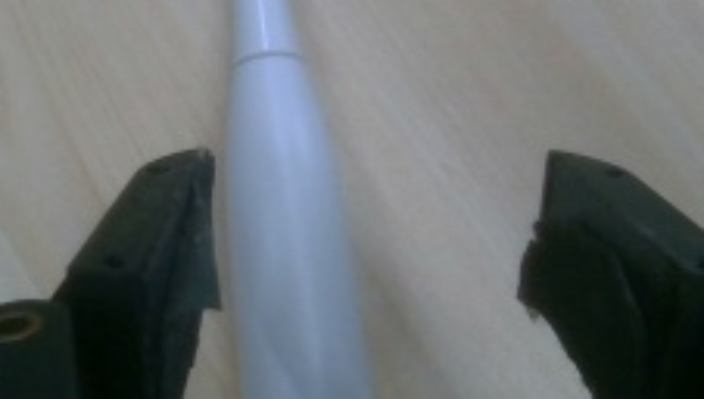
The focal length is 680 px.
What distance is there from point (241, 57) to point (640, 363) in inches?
4.11

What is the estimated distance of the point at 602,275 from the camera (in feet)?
0.276

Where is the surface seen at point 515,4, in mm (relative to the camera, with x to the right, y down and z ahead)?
(42, -51, 176)

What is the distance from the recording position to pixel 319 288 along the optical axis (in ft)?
0.439

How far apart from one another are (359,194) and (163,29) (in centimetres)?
6.2

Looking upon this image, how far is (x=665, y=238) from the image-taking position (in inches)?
3.02

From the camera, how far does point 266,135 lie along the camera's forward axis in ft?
0.462

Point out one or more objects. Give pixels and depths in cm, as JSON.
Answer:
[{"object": "slim white plastic electric toothbrush", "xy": [278, 185], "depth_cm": 13.7}]

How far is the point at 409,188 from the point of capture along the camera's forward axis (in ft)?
0.531

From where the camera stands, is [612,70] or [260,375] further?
[612,70]

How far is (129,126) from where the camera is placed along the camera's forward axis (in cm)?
15.5

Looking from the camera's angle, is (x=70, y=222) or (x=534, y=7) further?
(x=534, y=7)

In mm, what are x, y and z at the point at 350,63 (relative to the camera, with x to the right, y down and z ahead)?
(-1, -34, 166)

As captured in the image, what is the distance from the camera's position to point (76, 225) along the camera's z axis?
14.9 centimetres

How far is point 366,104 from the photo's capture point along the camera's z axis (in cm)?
16.5
